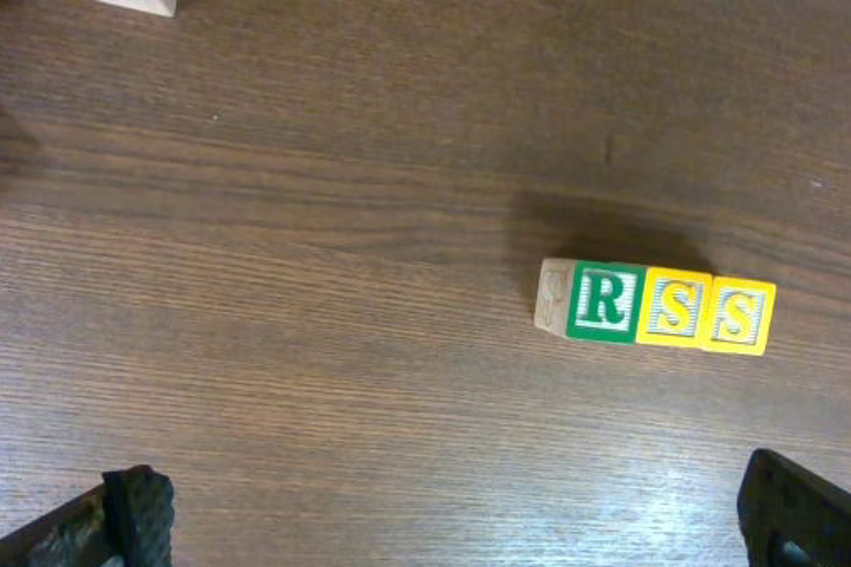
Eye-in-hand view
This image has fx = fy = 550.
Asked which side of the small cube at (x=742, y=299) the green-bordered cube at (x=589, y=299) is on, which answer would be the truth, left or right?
left

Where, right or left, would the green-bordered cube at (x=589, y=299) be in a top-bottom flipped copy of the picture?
right

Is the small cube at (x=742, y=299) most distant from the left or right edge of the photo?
left

